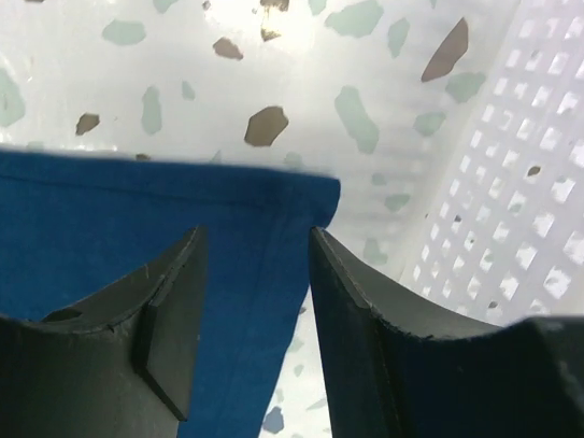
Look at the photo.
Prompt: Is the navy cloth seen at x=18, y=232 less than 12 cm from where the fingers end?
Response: yes

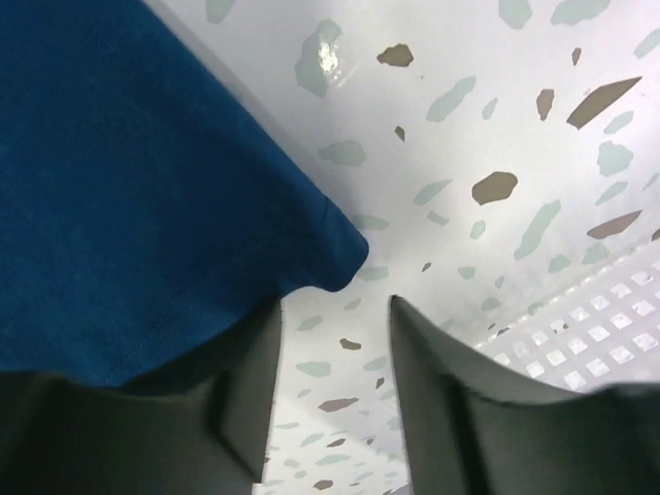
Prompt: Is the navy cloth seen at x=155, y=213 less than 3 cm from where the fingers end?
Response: no

